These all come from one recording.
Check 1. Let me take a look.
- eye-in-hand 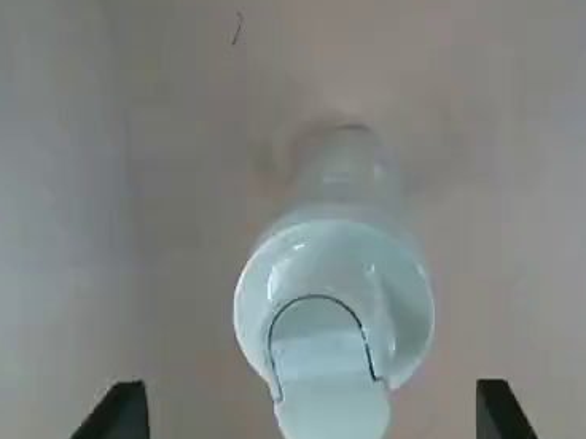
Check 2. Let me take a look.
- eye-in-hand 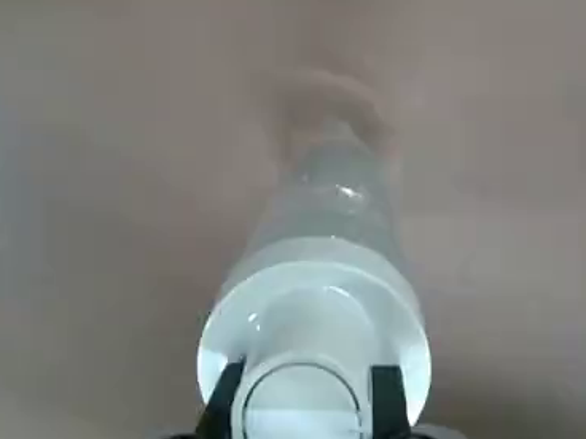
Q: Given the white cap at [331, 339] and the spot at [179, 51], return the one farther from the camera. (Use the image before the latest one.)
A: spot at [179, 51]
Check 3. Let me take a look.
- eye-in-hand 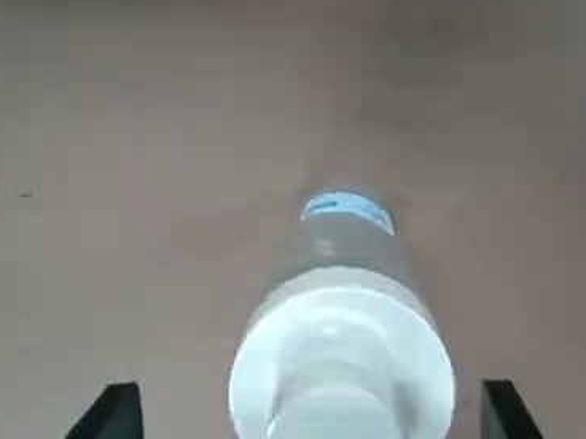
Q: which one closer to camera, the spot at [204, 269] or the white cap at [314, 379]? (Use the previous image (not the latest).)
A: white cap at [314, 379]
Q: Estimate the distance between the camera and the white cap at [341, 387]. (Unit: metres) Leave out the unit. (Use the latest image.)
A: 0.123
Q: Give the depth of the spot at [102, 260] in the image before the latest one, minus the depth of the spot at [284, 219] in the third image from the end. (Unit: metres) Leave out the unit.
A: 0.229
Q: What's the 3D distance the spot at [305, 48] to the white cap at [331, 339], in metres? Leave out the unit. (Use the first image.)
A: 0.258
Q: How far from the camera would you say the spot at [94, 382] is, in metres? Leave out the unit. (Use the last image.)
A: 0.409
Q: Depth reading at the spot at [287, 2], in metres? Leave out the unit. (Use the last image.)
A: 0.352
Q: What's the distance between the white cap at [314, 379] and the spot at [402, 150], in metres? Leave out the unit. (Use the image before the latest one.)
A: 0.266
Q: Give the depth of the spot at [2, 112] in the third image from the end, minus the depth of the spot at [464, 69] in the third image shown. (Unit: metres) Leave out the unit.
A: 0.055
